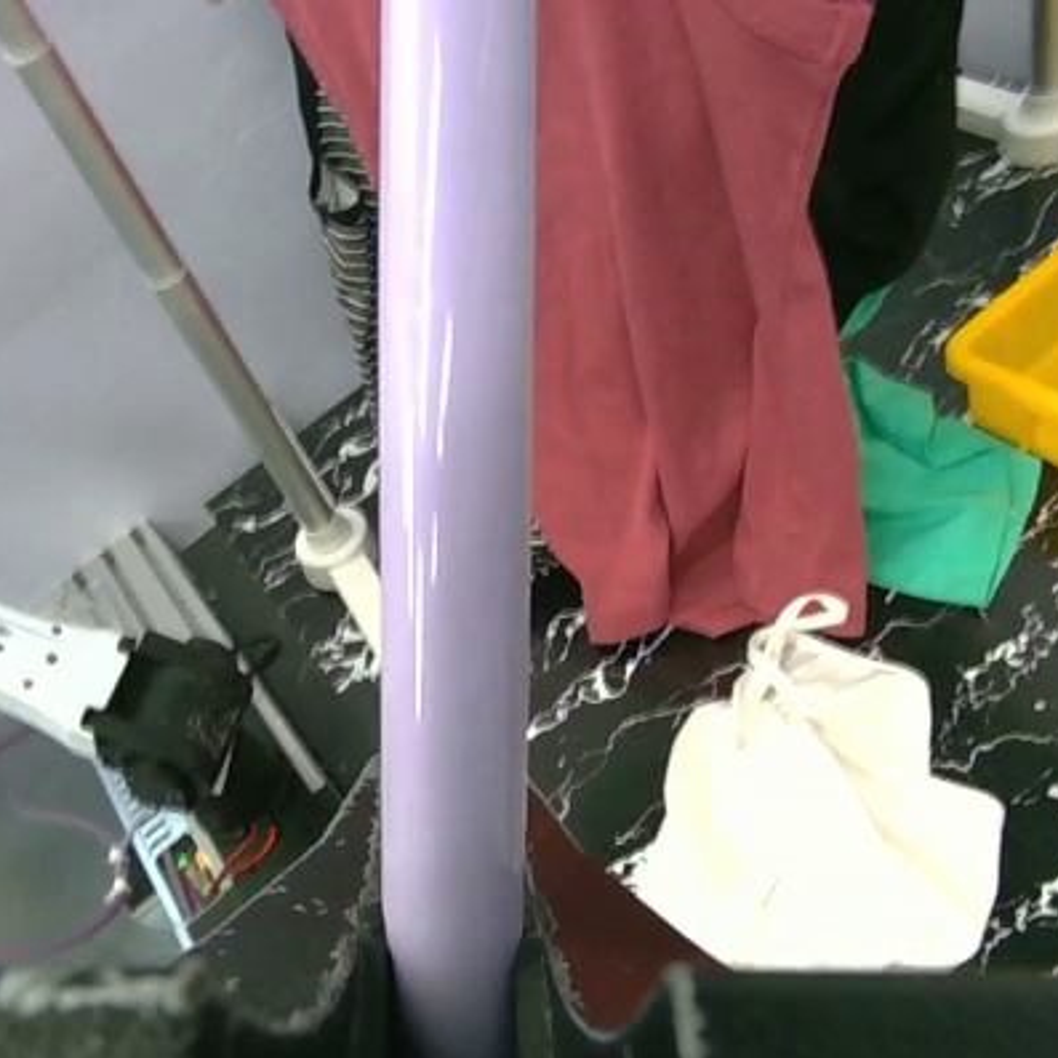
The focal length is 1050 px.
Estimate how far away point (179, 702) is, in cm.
56.1
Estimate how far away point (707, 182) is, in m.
0.482
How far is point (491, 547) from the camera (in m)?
0.080
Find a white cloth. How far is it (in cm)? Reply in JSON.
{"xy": [814, 846], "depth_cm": 49.7}
